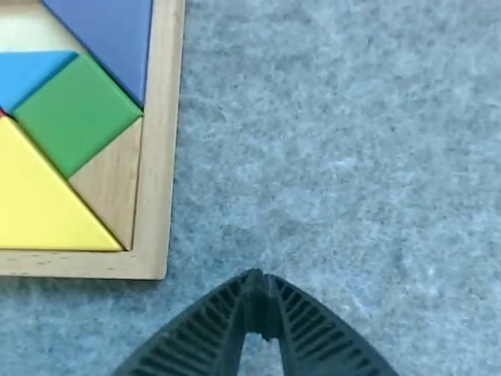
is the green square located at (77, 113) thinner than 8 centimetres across Yep
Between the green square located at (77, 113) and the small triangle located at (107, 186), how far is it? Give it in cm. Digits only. 3.0
